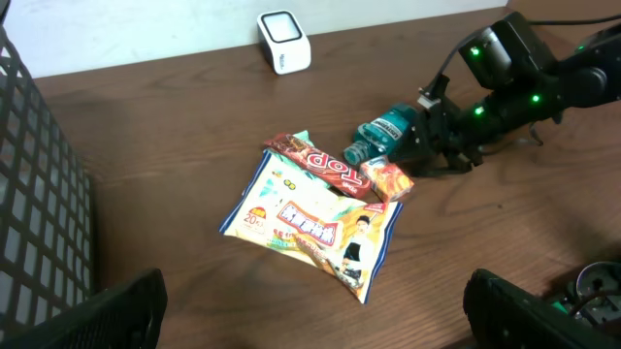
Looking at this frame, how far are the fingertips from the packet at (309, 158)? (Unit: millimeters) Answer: Close to 394 mm.
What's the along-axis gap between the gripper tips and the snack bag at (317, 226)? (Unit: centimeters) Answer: Approx. 27.9 cm.
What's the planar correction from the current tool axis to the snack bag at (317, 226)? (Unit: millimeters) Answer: You'd move 6 mm right and 176 mm down.
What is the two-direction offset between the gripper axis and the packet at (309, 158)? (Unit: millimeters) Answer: Move 6 mm left and 119 mm down.
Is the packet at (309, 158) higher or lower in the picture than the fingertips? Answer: In the picture, the packet at (309, 158) appears higher than the fingertips.
